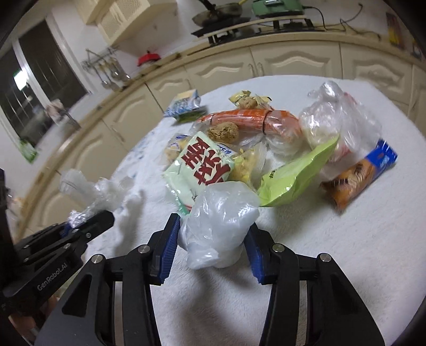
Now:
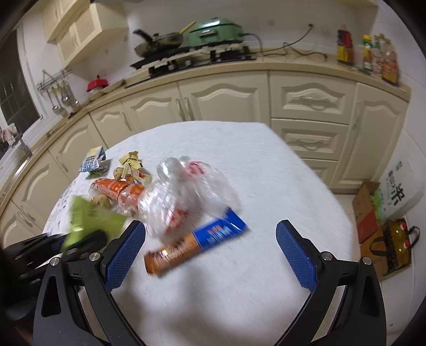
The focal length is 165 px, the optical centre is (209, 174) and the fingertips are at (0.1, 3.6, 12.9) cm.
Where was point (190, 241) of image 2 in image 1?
[367, 166]
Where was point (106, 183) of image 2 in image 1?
[231, 113]
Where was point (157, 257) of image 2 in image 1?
[342, 184]
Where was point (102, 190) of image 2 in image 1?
[225, 121]
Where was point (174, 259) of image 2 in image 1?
[359, 185]
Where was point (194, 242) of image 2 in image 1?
[371, 166]
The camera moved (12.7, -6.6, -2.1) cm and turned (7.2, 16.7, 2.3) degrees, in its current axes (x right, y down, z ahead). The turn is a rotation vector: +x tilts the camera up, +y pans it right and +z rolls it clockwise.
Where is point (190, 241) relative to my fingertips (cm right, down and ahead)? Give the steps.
Match in image 1: (367, 166)
Lens distortion: too large to triangulate
Depth ~ 14.4 cm
Right of the camera ~ -1.8 cm
Down from the camera ~ 6.2 cm
From the fingertips = (right, down, depth) - fingertips = (-1.8, 6.2, 14.4) - (0.1, 3.6, 12.9) = (-1.9, 2.6, 1.5) cm
Between the fingers? no
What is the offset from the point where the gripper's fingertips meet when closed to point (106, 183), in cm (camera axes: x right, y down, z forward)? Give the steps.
Match in image 1: (231, 113)
Lens distortion: too large to triangulate
Depth ~ 21.9 cm
Right of the camera ~ -16.0 cm
Down from the camera ~ 1.4 cm
From the fingertips = (right, down, depth) - fingertips = (-16.0, 1.4, 21.9) - (0.1, 3.6, 12.9) = (-16.1, -2.2, 9.0) cm
Between the fingers? no
